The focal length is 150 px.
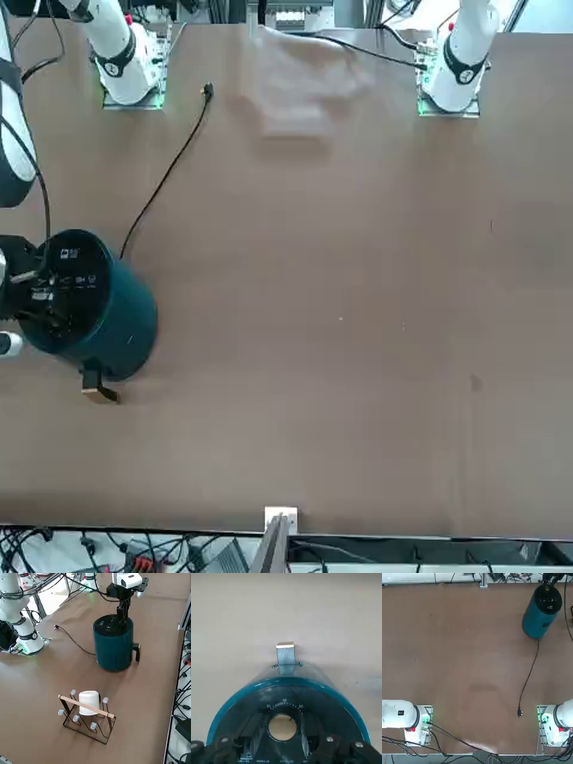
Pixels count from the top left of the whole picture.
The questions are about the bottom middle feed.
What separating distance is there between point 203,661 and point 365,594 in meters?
0.491

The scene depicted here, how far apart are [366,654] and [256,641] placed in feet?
1.024

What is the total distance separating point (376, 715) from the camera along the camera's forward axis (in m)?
0.434

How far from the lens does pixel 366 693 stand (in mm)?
430

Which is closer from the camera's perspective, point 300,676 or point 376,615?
point 300,676

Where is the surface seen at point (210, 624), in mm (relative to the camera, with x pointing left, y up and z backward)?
(215, 124, -446)

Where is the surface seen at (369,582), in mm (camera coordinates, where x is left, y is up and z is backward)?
(-223, 231, -403)

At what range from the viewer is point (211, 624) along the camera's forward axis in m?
0.445

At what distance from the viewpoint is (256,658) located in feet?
1.461

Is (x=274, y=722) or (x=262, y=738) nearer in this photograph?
(x=274, y=722)

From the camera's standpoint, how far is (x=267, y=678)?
0.185 m

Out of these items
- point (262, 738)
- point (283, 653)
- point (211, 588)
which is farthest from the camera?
point (211, 588)

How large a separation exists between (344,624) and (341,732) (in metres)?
0.323

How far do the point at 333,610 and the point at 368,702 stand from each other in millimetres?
278

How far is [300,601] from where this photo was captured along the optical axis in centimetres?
42.1

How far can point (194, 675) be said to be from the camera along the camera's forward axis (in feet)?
1.522

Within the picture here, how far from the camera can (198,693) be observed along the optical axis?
0.469m

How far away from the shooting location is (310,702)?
0.590 feet

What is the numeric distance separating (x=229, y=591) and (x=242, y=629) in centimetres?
10.7

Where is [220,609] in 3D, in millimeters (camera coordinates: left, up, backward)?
(186, 166, -440)

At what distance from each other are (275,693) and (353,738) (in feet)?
0.361

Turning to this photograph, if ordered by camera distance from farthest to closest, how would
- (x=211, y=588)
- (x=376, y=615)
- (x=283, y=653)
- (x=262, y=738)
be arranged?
(x=211, y=588)
(x=376, y=615)
(x=283, y=653)
(x=262, y=738)

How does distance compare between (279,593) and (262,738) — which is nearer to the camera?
(262,738)
